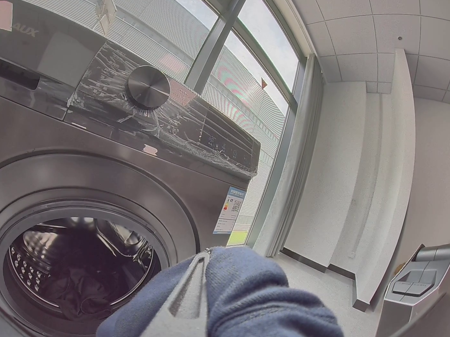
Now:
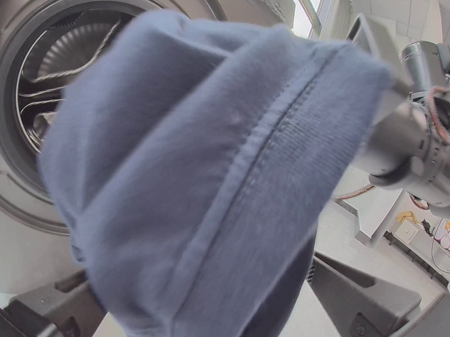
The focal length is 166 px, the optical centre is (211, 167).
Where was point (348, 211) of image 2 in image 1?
[346, 277]
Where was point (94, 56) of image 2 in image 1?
hidden
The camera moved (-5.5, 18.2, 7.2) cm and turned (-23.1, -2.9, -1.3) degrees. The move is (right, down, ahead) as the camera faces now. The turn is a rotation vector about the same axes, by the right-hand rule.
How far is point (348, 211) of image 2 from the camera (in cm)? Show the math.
Same point in image 1: (346, 277)
Lens distortion: too large to triangulate
Depth by eye ≈ 190.4 cm
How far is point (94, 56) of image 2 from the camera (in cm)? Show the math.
Same point in image 1: hidden, so can't triangulate
Depth by eye ≈ 32.4 cm
